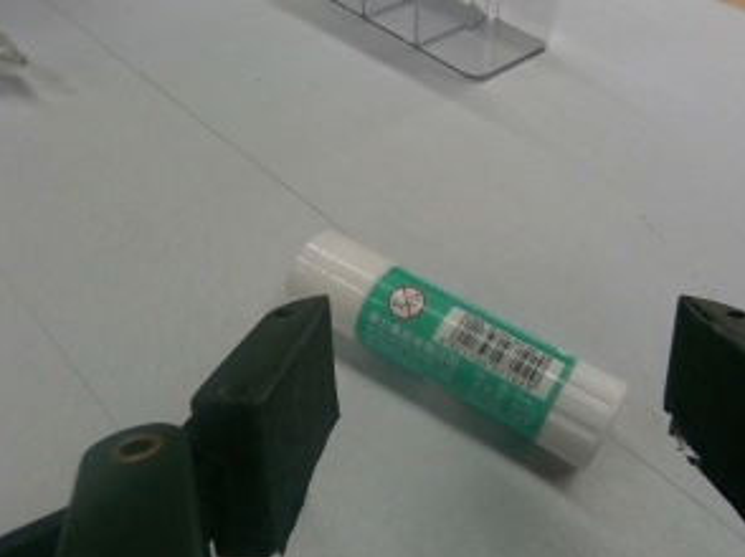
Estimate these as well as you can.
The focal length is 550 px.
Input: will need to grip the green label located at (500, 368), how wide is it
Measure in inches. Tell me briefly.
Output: Approximately 0.9 inches.
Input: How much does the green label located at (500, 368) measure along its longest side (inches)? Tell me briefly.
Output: Roughly 2.2 inches.
